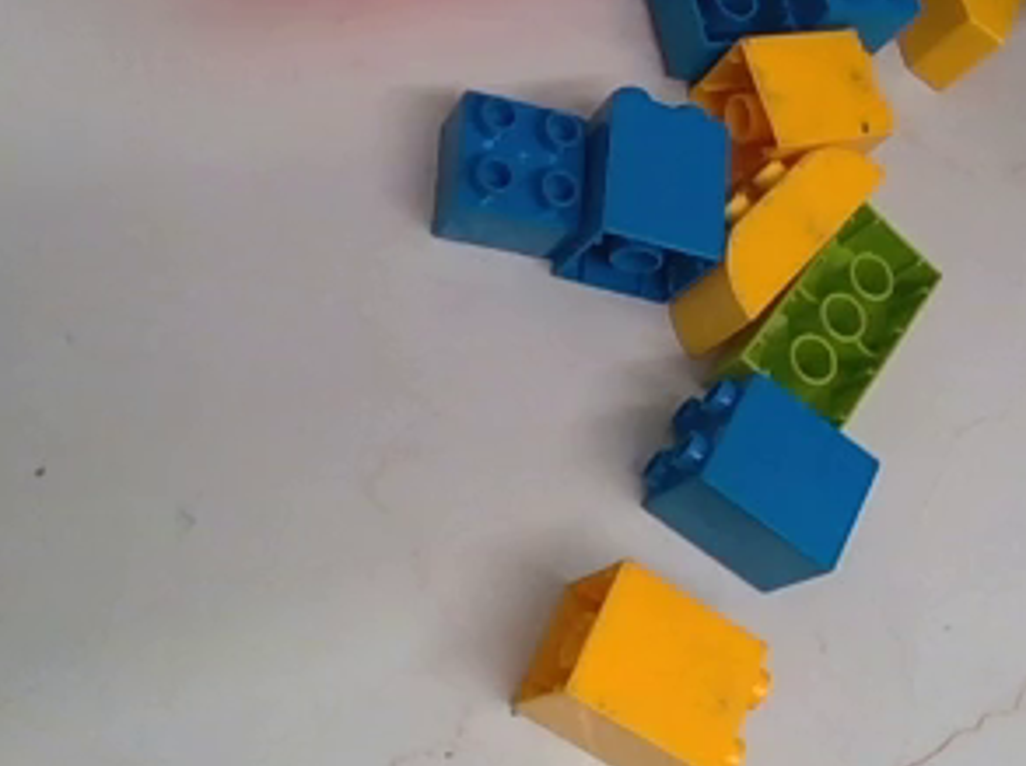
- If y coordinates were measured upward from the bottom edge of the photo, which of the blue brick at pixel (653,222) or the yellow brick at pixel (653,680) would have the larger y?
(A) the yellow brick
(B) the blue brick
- B
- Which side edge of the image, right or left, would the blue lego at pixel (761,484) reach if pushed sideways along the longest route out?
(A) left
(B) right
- A
